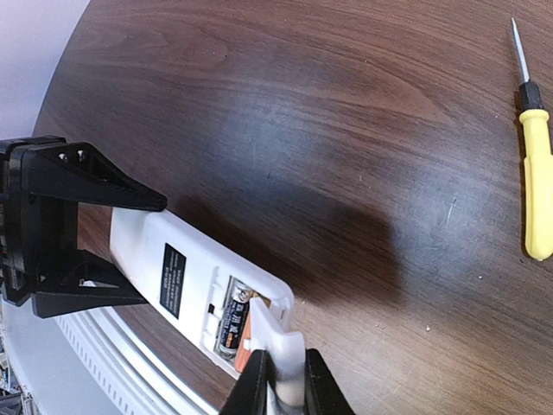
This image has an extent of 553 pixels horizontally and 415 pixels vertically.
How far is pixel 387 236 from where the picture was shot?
162 mm

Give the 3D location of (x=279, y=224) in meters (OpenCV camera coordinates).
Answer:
(-0.001, 0.012, 0.190)

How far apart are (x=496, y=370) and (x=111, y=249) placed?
0.257m

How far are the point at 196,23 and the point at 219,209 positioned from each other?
187 mm

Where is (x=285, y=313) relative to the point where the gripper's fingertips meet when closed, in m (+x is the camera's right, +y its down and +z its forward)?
(0.000, -0.014, 0.014)

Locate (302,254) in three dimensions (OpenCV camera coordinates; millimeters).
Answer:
(14, 31, 182)

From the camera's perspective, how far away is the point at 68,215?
164 mm

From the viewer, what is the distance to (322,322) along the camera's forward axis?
0.569 feet

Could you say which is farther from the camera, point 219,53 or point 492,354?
point 219,53

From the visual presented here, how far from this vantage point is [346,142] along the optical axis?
6.90 inches

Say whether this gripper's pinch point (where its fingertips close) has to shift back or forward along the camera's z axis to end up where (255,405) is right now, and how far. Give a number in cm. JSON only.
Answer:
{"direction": "back", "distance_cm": 3.3}

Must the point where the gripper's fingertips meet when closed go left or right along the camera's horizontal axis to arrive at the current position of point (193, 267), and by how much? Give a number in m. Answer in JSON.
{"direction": "left", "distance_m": 0.040}

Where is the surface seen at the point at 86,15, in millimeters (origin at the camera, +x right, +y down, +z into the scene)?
(-355, -349, 375)

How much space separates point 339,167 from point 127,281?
151 millimetres

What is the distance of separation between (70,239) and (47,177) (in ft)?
0.262

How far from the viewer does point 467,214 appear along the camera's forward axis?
0.143 meters

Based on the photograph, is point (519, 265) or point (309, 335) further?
point (309, 335)

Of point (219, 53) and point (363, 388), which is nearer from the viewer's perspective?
point (363, 388)

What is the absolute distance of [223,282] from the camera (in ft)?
0.384

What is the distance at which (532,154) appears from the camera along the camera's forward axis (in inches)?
4.58

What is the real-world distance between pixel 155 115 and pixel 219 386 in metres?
0.243

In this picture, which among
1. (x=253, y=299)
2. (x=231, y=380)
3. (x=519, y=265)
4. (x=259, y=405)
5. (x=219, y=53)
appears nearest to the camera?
(x=259, y=405)

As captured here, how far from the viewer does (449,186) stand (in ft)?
0.488

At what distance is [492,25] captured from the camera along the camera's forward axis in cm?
13.6

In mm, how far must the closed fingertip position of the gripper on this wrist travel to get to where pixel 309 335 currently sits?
90

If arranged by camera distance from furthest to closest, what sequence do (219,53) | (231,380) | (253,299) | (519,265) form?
(219,53)
(231,380)
(519,265)
(253,299)

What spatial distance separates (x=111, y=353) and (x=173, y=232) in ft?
0.793
